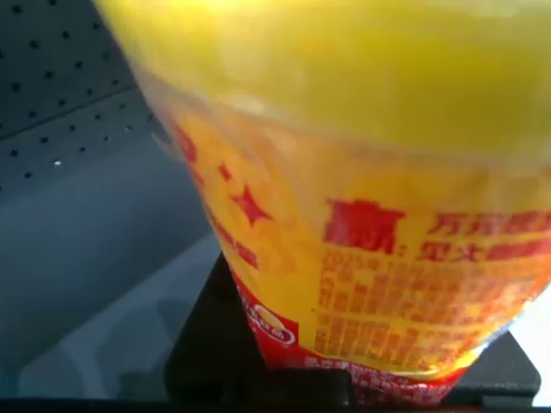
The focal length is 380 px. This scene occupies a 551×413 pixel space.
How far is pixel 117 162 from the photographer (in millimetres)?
373

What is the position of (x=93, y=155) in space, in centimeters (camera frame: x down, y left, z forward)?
(-4.8, 17.1, 36.5)

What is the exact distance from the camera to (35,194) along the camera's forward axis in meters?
0.333

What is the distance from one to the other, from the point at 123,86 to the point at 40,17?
0.084 metres

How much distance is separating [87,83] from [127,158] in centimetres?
7.6

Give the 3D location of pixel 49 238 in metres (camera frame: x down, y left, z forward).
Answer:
(0.025, 0.178, 0.306)

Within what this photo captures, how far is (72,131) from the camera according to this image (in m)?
0.342

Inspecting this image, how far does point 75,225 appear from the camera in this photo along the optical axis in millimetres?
317

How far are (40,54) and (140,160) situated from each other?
118 mm

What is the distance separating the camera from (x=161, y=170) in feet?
1.227

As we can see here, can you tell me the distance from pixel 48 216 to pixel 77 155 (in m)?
0.065

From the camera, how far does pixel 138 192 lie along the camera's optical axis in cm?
35.0

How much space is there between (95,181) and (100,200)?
0.024 meters

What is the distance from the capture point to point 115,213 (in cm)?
33.1

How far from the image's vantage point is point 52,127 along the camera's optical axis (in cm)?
32.7

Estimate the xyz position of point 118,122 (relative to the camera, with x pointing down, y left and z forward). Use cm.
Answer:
(-8.2, 15.1, 37.1)

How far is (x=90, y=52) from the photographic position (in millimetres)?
321

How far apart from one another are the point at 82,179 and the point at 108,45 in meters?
0.121
